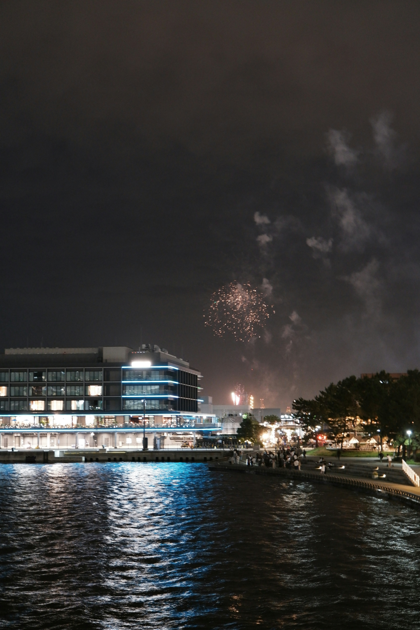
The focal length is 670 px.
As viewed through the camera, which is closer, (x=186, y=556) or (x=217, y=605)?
(x=217, y=605)

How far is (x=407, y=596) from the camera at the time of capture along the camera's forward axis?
27.7 meters

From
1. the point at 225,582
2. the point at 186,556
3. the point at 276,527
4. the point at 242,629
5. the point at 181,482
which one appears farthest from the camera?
the point at 181,482

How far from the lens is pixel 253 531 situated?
146ft

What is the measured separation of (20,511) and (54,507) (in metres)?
3.14

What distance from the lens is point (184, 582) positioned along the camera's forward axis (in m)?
30.8

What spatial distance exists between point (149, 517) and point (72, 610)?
24.7 meters

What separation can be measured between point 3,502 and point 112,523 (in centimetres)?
1829

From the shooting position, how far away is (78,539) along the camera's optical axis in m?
43.3

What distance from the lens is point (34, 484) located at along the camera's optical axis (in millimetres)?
79125

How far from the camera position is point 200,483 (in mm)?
78438

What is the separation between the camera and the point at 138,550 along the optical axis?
3906 centimetres

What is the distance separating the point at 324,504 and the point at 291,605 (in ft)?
95.1

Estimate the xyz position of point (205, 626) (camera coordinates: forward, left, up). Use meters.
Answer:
(24.89, 0.16, -11.51)

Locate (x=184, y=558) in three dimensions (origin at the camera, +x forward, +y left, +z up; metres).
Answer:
(36.34, 1.36, -13.13)

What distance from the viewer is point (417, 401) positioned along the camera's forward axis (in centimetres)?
7625

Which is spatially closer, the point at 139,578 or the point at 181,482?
the point at 139,578

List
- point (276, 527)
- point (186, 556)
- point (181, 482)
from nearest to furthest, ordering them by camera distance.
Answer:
point (186, 556), point (276, 527), point (181, 482)

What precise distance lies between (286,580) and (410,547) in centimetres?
941

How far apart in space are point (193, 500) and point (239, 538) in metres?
19.7

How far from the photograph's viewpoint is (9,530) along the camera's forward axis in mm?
47406

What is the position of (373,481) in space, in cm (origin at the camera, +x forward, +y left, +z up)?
(6197, -1503, -1532)

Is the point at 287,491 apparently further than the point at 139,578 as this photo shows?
Yes
